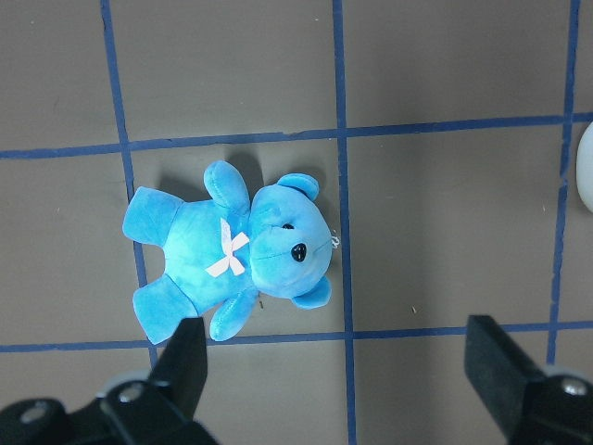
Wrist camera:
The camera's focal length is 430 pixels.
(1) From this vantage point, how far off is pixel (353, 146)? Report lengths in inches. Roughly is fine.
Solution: That's 18 in.
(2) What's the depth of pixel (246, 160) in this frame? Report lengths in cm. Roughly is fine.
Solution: Around 47 cm.
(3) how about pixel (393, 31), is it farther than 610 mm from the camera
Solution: no
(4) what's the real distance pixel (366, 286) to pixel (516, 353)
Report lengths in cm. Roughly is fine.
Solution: Approximately 37 cm.
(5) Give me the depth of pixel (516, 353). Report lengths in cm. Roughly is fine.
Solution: 12 cm, roughly.
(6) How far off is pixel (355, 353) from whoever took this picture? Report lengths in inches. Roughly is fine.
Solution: Around 19 in.
